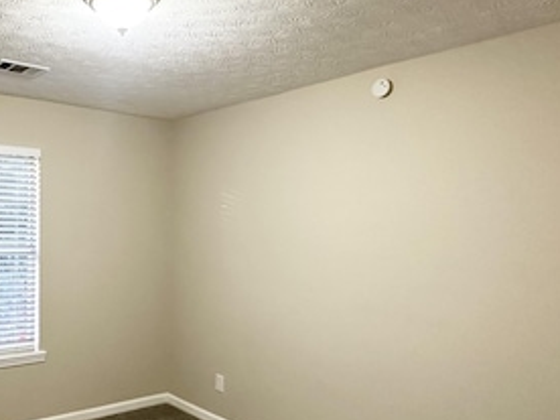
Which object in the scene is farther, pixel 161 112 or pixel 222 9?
pixel 161 112

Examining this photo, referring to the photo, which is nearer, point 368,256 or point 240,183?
point 368,256

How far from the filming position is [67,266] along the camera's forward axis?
3887mm

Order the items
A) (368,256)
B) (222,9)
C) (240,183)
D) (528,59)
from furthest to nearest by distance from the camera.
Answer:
(240,183) > (368,256) > (528,59) > (222,9)

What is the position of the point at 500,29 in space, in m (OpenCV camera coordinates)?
(0.93, -0.81, 2.87)

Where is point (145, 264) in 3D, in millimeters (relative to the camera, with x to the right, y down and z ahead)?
(-1154, 463, 4434)

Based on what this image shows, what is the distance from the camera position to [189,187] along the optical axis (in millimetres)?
4479

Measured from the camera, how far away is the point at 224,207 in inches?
166

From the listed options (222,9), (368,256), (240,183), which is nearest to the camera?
(222,9)

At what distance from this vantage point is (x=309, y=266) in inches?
145

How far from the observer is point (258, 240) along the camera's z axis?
156 inches

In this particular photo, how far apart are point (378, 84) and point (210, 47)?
1020 mm

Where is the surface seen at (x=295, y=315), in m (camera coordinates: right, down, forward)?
(0.06, 0.71, 3.73)

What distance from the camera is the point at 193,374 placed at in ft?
14.5

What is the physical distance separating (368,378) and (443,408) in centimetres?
43

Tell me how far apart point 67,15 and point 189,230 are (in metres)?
2.46

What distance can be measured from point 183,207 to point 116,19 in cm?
247

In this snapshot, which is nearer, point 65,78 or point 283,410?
point 65,78

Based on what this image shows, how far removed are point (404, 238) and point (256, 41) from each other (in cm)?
134

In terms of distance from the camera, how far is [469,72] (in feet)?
10.0

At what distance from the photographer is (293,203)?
12.4 feet

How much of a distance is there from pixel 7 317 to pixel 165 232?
1543mm

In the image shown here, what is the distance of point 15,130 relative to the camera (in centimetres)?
356
